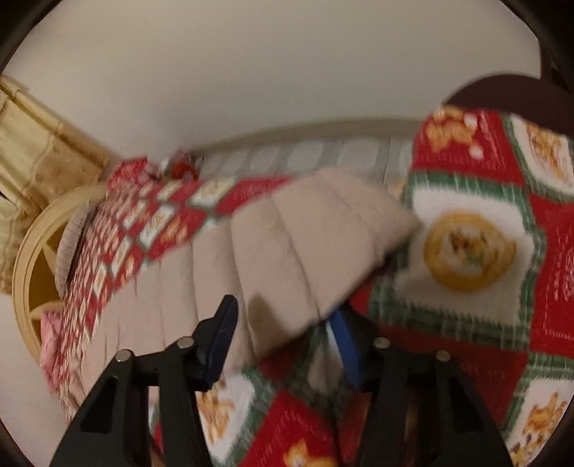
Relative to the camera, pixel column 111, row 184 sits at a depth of 116.9 centimeters.
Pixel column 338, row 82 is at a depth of 71.4 centimeters.
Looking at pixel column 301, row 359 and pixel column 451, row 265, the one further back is pixel column 301, row 359.
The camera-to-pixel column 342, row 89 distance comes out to 74.4 centimeters.
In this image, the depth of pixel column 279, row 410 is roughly 9.8 centimeters.
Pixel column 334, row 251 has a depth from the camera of 11.7 centimeters.
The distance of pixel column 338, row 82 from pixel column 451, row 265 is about 94.7 centimeters.
